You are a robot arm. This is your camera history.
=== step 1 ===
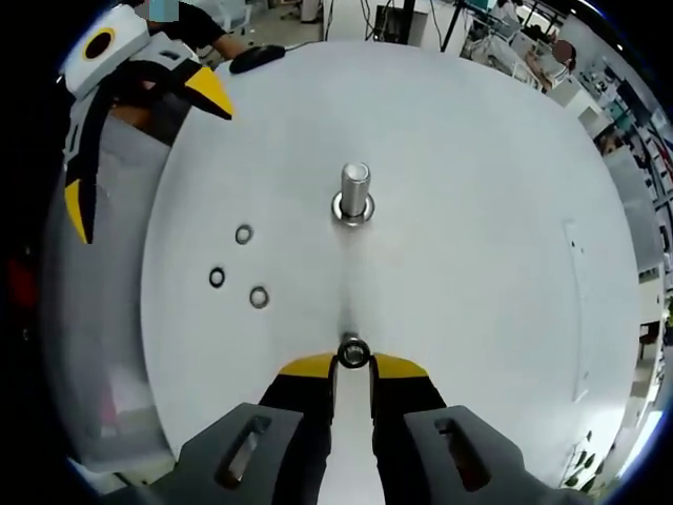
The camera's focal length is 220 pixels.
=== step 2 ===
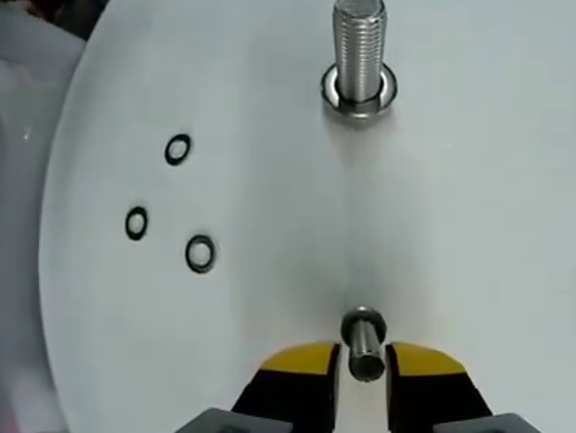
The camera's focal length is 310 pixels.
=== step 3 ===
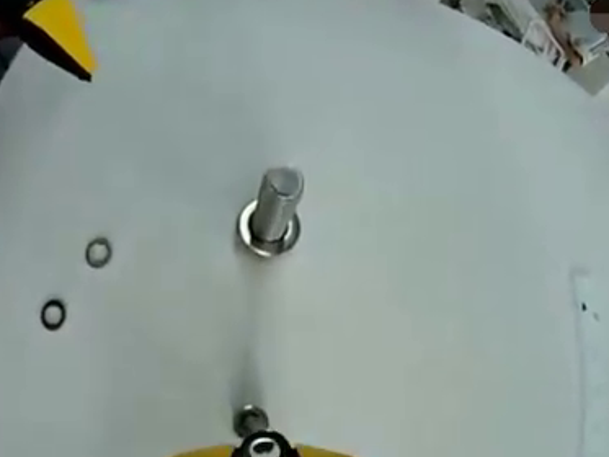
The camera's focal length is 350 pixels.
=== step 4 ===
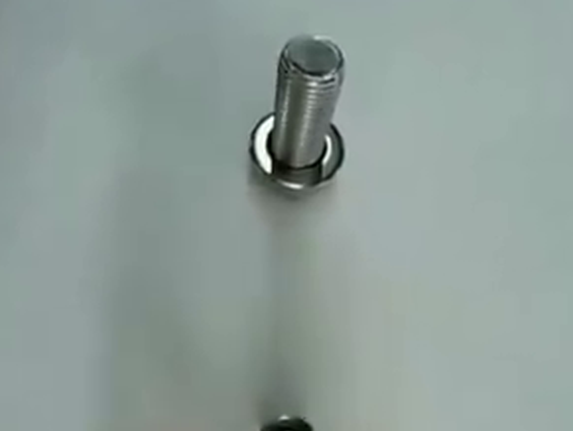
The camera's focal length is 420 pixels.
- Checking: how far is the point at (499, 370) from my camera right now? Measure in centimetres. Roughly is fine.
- around 15cm
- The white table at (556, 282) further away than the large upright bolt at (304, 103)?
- yes
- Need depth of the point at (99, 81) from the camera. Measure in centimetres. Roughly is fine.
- around 19cm
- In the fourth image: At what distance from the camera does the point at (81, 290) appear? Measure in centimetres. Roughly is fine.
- around 15cm
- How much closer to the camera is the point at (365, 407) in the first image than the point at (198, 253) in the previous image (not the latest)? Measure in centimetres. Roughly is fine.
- 4cm
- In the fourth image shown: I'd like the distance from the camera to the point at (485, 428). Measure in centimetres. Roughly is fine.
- around 14cm
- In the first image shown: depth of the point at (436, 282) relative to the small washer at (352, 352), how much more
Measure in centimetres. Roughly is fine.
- around 6cm
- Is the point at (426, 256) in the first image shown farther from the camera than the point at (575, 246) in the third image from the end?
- yes
